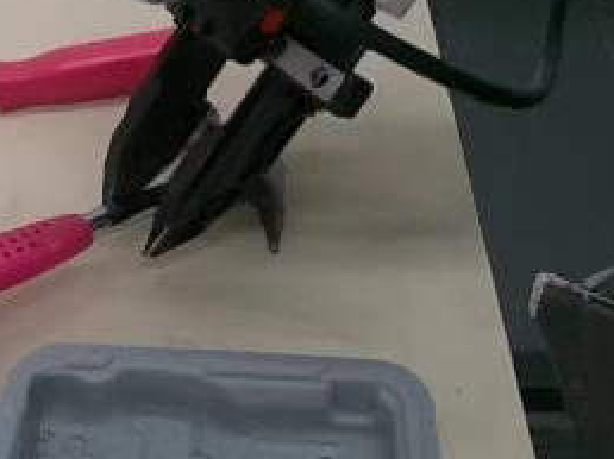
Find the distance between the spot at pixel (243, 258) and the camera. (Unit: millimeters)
approx. 313mm

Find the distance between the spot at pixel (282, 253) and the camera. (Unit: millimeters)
approx. 316mm

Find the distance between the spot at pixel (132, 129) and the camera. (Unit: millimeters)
approx. 304mm

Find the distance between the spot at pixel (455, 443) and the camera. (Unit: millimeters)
approx. 268mm

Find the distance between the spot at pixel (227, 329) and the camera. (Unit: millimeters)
approx. 292mm

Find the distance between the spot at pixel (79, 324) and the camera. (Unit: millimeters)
approx. 290mm

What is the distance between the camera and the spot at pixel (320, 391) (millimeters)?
approx. 263mm

